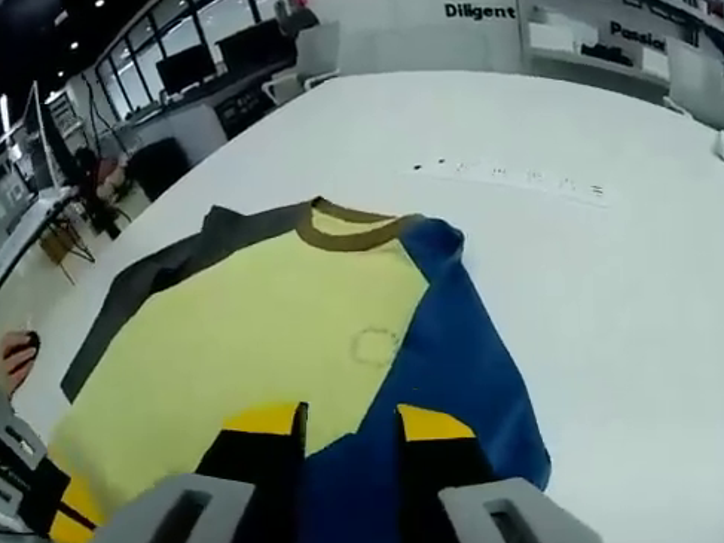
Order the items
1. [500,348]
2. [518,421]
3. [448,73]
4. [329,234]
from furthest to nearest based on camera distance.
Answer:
1. [448,73]
2. [329,234]
3. [500,348]
4. [518,421]

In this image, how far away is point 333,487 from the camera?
14.9cm

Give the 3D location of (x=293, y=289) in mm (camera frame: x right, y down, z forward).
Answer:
(-59, 16, 267)

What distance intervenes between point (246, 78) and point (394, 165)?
6.616 ft

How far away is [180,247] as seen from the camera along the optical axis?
346 mm

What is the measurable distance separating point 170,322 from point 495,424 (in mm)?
291

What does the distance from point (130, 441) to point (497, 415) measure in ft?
0.912

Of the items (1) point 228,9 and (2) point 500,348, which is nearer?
(2) point 500,348

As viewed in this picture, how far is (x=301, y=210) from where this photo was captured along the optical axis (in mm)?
348

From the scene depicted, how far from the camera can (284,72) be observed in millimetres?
1929

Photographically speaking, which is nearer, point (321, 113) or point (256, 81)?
point (321, 113)

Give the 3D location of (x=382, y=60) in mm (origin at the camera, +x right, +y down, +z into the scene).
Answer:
(80, -702, 873)

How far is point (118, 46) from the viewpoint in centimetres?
307.4

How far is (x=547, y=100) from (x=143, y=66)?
5.654 meters

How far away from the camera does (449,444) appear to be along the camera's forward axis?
0.081 meters

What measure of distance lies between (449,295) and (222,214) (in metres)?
0.278

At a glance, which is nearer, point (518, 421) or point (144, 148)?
point (518, 421)

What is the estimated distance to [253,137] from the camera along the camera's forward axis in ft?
2.000

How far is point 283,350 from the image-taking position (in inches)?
8.87

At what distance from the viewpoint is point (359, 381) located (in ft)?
0.652

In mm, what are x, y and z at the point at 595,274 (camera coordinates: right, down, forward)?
(199, 4, 213)

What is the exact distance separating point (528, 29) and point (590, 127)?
1.439m

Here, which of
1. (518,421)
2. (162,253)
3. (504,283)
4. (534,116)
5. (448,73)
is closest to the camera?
(518,421)
